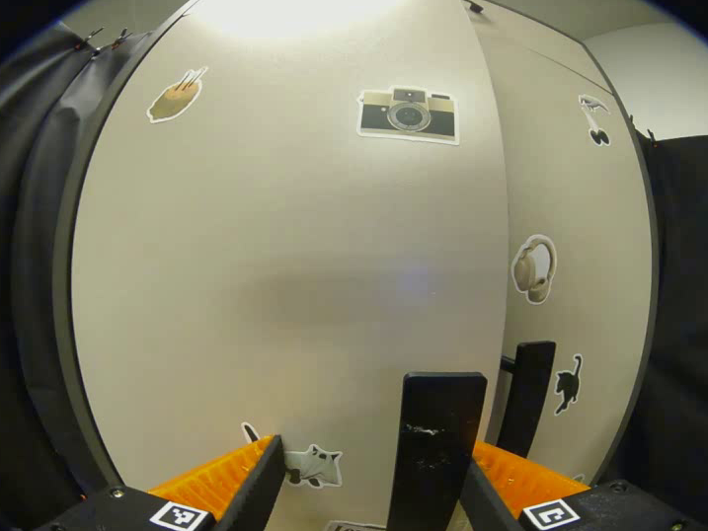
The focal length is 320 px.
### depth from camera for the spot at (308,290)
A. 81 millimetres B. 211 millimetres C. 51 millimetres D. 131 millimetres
D

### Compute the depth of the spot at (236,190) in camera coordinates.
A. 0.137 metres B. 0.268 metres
A

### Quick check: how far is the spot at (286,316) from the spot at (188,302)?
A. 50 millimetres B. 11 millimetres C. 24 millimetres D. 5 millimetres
A

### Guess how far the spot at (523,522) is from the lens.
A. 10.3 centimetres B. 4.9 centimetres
B

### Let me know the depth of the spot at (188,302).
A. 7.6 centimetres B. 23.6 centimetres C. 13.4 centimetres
C

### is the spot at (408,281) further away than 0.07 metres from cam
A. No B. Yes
B

